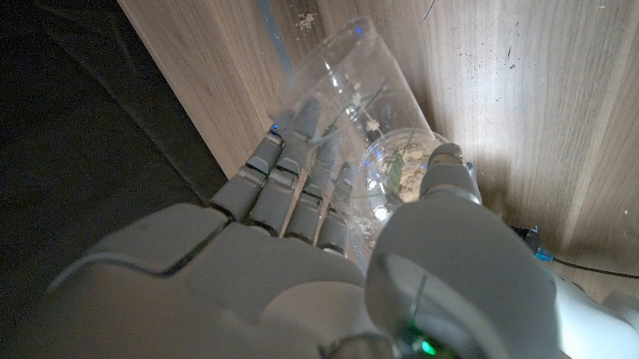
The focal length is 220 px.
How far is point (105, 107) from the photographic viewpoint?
35.7 centimetres

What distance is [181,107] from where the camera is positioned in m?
0.465

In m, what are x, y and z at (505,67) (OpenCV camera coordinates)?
(0.207, -0.126, 0.253)

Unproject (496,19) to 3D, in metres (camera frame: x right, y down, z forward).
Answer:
(0.182, -0.163, 0.233)

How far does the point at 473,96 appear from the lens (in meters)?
0.279

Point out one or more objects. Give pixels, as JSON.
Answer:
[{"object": "clear cup", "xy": [343, 90]}]

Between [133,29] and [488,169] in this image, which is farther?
[133,29]

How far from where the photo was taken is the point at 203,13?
334 mm

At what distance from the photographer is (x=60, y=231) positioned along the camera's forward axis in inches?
11.94

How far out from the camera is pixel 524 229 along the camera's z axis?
0.355 metres

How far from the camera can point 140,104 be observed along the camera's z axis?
0.400 metres

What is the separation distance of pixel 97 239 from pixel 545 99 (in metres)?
0.624

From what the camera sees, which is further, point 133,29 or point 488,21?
point 133,29

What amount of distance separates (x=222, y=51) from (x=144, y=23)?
6.04 inches

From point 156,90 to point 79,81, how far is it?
10.5 cm

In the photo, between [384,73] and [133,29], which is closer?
[384,73]

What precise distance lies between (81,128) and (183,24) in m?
0.212

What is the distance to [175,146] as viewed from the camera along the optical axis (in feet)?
1.468
